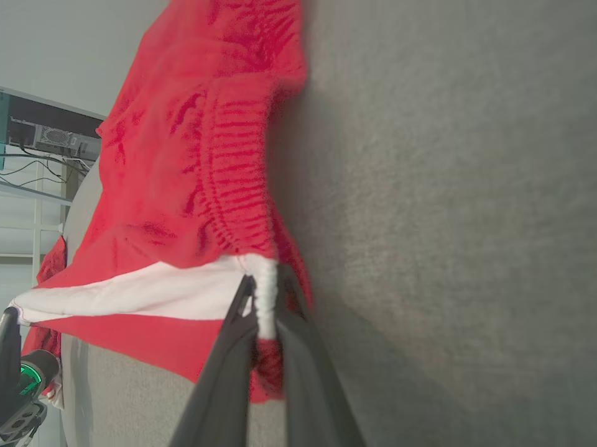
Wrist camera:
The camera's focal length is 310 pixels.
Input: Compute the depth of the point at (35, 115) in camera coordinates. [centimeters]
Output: roughly 93.1 centimeters
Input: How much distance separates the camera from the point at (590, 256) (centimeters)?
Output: roughly 7.1 centimeters
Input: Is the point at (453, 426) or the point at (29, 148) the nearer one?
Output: the point at (453, 426)
